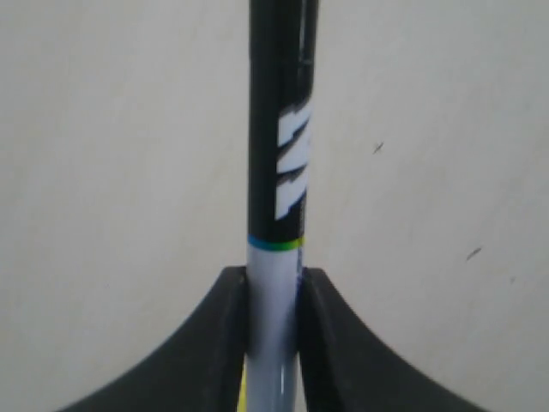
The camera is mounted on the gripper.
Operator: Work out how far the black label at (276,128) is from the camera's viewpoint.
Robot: 0.088 m
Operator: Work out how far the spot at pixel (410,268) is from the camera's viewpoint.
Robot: 0.324 m
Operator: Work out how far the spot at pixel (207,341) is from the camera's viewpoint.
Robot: 0.079 m
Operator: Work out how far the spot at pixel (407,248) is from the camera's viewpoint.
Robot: 0.323 m
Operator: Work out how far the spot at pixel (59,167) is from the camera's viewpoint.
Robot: 0.400 m
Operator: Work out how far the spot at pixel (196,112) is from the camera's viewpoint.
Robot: 0.358 m
